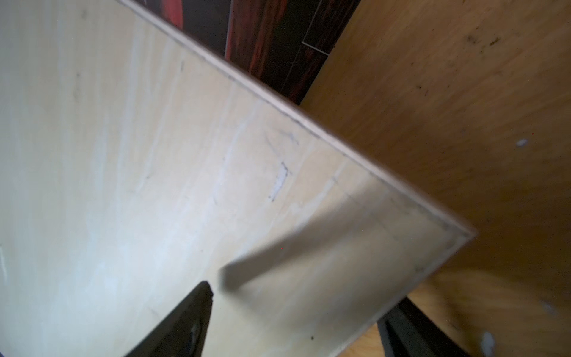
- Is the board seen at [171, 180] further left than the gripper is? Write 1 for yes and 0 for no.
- 1
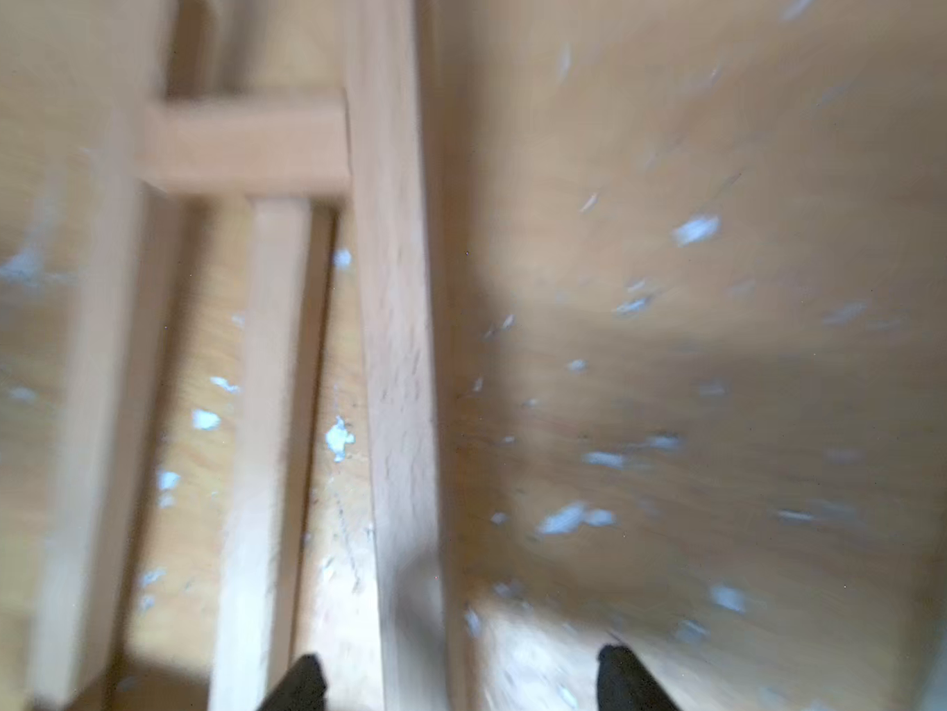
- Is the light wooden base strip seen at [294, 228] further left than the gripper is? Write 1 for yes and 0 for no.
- 1
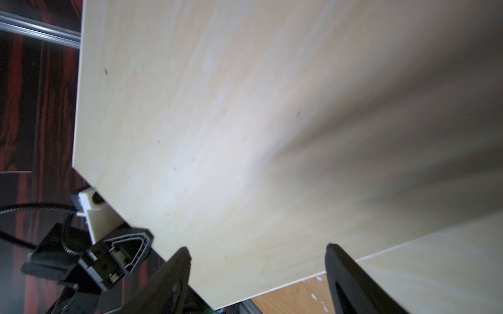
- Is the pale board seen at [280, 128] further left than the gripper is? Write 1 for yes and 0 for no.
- 0
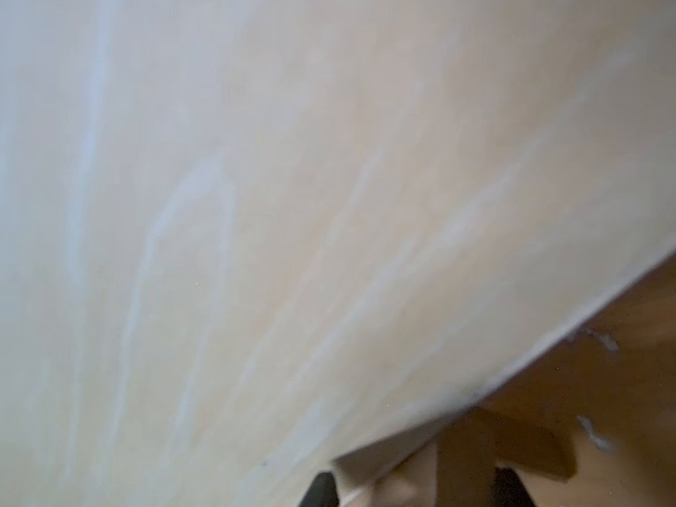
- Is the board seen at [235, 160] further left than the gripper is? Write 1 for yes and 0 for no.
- 1
